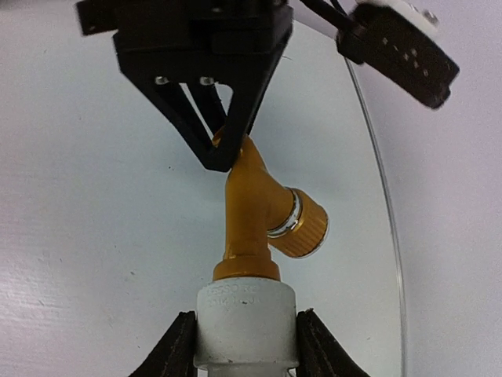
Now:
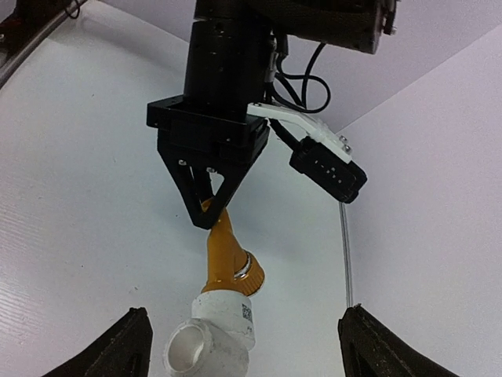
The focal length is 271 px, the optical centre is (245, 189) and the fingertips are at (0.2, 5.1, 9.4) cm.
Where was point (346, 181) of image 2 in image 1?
[435, 72]
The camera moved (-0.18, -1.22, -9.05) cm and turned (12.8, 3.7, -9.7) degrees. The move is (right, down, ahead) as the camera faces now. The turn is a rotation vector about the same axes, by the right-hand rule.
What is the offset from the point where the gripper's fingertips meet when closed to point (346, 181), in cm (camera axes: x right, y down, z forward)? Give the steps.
Match in image 1: (435, 72)
Lens distortion: too large to triangulate
Depth by eye ≈ 17.1 cm
Right of the camera ≈ 6.7 cm
Down from the camera ≈ -0.5 cm
Offset = (right, down, depth) - fingertips = (6.7, -0.5, 17.1) - (0.2, 5.1, 9.4) = (6.5, -5.6, 7.7) cm
Between the fingers? no
